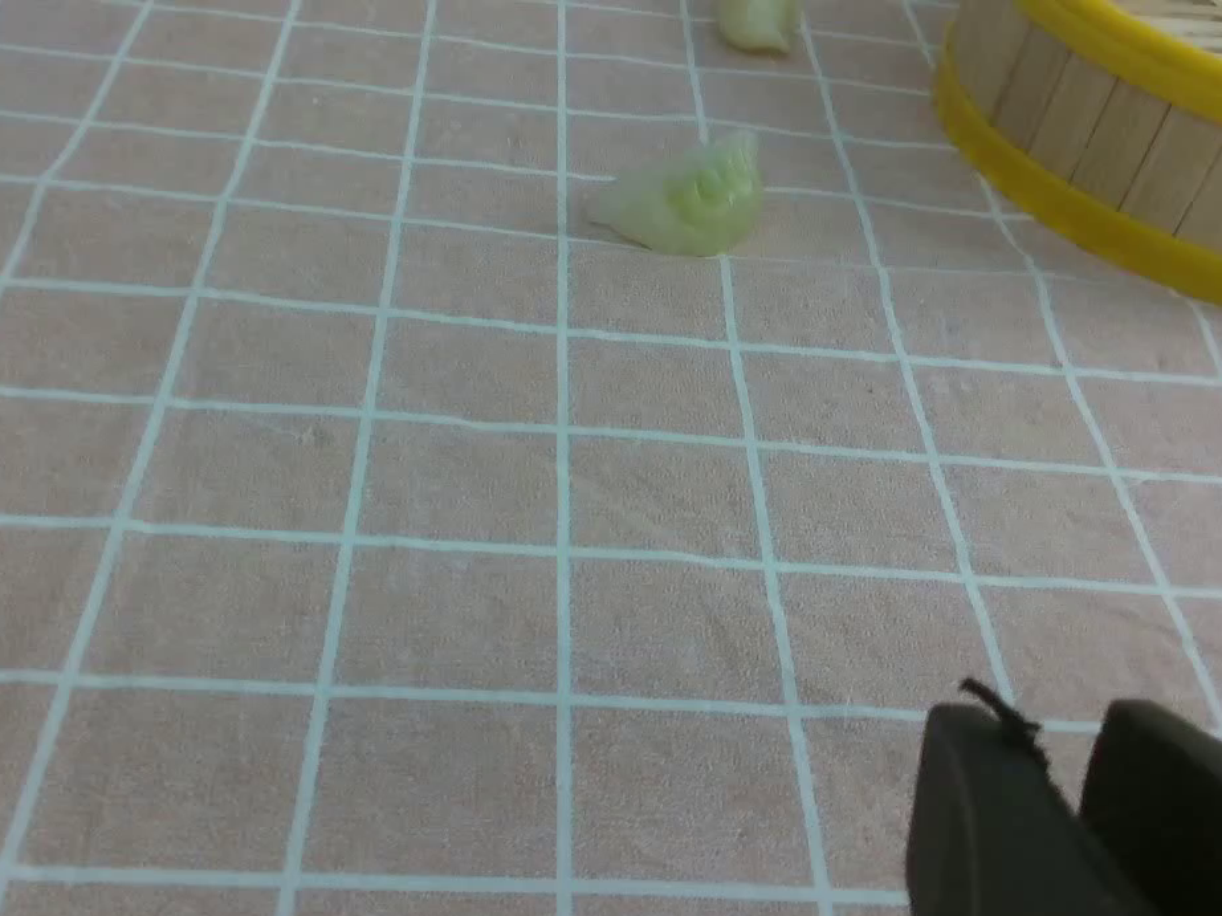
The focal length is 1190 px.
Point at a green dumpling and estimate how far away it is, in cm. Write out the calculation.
Position in the image: (692, 203)
Opposite edges: (619, 235), (759, 179)
Size in pixels = √((759 − 619)² + (235 − 179)²) = 151 px
Physical size ≈ 4.6 cm
Distance = focal length × physical size / size in pixels = 1190 × 4.6 / 151 = 36.3 cm
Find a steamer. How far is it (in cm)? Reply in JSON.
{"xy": [1176, 174], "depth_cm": 36.1}
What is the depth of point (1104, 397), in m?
0.342
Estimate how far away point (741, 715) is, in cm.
25.1
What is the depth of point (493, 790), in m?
0.232
